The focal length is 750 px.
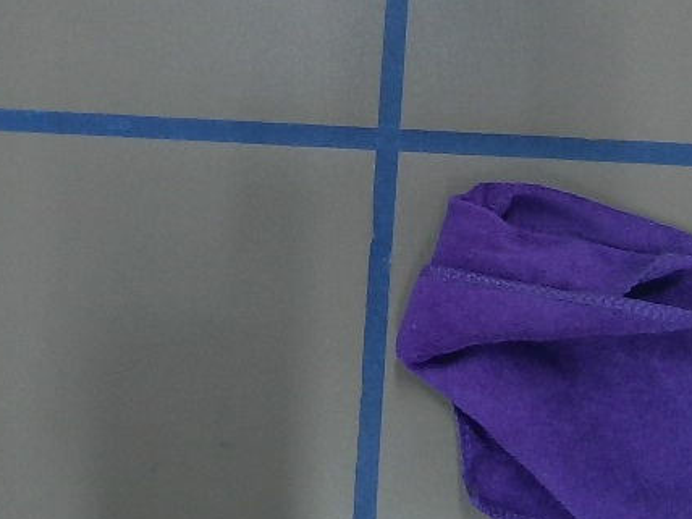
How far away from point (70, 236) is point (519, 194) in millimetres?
200

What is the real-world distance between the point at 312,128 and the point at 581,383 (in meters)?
0.16

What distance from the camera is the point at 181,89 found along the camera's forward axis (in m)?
0.34

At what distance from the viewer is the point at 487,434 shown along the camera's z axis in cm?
32.3

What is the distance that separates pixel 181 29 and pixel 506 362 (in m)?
0.21

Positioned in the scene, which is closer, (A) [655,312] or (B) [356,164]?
(A) [655,312]

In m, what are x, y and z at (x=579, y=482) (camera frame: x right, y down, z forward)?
(0.097, 0.093, 0.308)

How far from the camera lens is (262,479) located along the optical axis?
329mm

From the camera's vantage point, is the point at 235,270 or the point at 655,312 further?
the point at 235,270

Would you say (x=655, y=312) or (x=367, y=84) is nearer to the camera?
(x=655, y=312)

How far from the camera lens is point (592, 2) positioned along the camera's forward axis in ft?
1.09

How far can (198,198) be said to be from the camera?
337mm

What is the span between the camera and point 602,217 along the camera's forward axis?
322mm

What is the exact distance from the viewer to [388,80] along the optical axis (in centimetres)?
33.5

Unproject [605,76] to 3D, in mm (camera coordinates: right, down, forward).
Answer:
(116, -82, 331)

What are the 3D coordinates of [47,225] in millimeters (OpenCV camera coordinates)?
(-134, -15, 339)

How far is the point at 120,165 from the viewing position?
33.9 cm

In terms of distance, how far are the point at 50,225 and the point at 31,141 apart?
0.04 m

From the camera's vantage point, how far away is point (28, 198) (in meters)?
0.34

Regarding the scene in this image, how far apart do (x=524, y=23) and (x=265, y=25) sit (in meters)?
0.12

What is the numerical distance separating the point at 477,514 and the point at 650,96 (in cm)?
20.1
